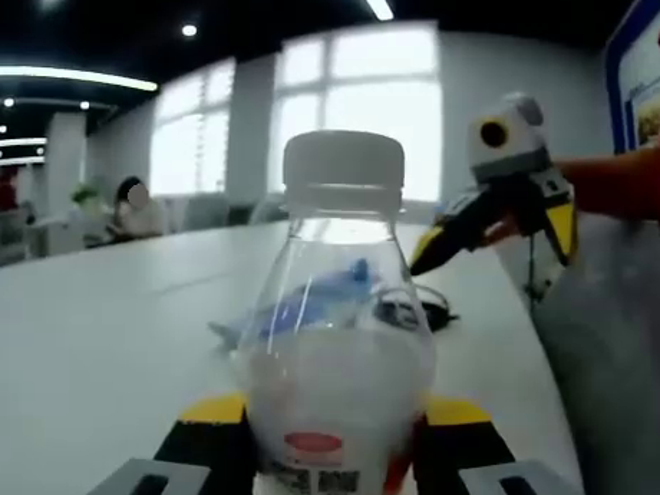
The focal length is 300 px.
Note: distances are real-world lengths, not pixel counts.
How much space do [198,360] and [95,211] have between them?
3.229m

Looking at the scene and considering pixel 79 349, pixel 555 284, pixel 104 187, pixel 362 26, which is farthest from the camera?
pixel 104 187

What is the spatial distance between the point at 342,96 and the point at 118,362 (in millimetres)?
2931

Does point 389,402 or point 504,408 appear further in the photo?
point 504,408

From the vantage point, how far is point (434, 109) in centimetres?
235.0

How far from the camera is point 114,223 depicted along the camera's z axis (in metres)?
2.079

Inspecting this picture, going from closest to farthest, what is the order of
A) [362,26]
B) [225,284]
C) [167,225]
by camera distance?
[225,284] < [167,225] < [362,26]

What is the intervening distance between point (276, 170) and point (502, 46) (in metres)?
2.560

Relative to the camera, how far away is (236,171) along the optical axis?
3288mm

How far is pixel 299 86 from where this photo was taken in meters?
2.865

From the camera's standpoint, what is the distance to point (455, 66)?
218.7cm

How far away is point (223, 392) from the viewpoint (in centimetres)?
22.5

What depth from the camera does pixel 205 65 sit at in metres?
3.342

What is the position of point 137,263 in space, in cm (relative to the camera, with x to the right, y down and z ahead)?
(-48.1, 3.2, 65.0)

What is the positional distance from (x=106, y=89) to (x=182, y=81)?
1.587 m

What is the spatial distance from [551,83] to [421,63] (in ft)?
3.935

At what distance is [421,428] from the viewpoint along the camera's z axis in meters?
0.080

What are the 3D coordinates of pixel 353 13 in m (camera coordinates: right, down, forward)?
(0.238, -2.426, 2.461)

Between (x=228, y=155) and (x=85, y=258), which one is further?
(x=228, y=155)

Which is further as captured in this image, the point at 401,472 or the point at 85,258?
the point at 85,258

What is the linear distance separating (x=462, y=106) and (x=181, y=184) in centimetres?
345.9

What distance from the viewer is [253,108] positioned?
3.097 m

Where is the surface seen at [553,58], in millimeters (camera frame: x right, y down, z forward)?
(1932, -1706, 1730)
